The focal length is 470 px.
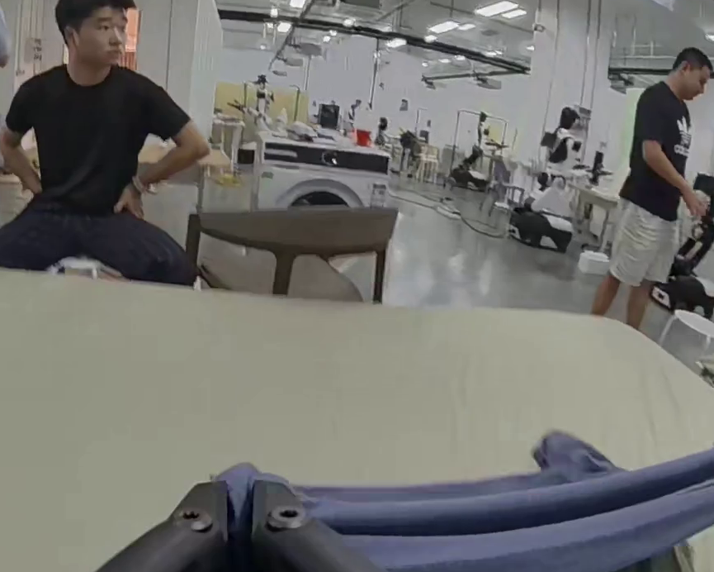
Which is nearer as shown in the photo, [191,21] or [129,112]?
[129,112]

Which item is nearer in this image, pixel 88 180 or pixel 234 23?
pixel 88 180

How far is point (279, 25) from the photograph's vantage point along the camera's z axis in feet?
22.658

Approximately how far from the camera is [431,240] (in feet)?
14.666

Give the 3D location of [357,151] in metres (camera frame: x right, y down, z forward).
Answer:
(0.018, -0.604, 2.077)

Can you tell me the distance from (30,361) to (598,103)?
318.77 inches

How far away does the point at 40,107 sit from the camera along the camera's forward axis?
1.151m

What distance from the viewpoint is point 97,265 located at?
1.313m

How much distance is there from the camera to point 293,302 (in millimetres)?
1048

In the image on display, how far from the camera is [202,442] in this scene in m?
0.551

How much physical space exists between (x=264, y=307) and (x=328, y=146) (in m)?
1.250

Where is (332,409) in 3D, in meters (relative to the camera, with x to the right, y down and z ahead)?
(-0.033, 0.184, 0.686)

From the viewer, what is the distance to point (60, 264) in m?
1.280

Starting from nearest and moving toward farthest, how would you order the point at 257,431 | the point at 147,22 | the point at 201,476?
the point at 201,476, the point at 257,431, the point at 147,22

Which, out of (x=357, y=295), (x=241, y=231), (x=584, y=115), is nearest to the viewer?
(x=241, y=231)

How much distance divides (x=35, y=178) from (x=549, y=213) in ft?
16.335

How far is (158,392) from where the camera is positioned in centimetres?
62.3

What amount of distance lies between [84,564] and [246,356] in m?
0.466

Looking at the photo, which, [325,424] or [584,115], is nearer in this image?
[325,424]

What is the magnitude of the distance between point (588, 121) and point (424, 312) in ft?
23.241

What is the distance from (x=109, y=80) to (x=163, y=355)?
0.983 meters

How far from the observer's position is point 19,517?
0.353 metres

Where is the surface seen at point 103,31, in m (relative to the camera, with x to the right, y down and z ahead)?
(-0.663, -0.720, 1.035)
